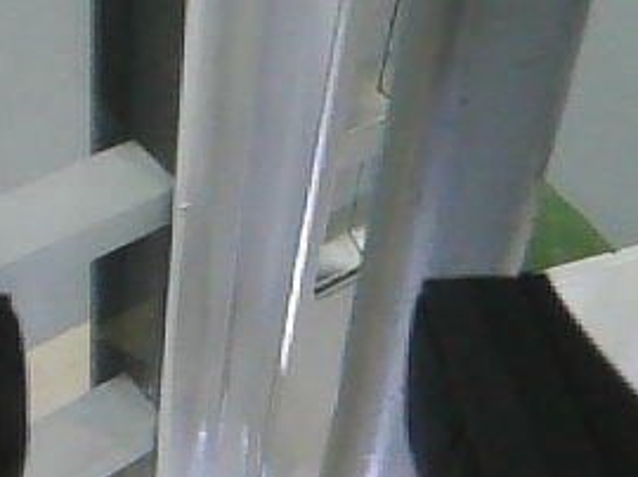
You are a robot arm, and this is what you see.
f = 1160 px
Between the spot at x=483, y=345 and the spot at x=400, y=319, which is at greater depth? Return JSON.
Answer: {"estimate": "spot at x=400, y=319"}
Give me the direct distance from the spot at x=528, y=367 to the spot at x=433, y=76. (in inches) Return JSON.
Answer: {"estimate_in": 3}
the depth at the spot at x=362, y=388? (in inches) Return JSON.
Answer: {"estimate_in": 9}
How much distance lies between the spot at x=483, y=345 and the spot at x=426, y=157, point to point? (in inches) Return JSON.
Answer: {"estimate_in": 3}
Is it the case that the spot at x=547, y=449 is closer to the camera than the spot at x=433, y=76? Return JSON.
Answer: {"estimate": true}
Give me the range from the camera to the spot at x=426, y=157. (in inches) Return JSON.
Answer: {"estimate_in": 7}
Along the viewing direction, how far away is the spot at x=528, y=367? (in inches) Return JSON.
Answer: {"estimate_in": 4}
If you stretched a string from the spot at x=400, y=319 straight to the spot at x=547, y=449, how long would it be? (in inches) Return JSON.
Answer: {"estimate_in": 5}
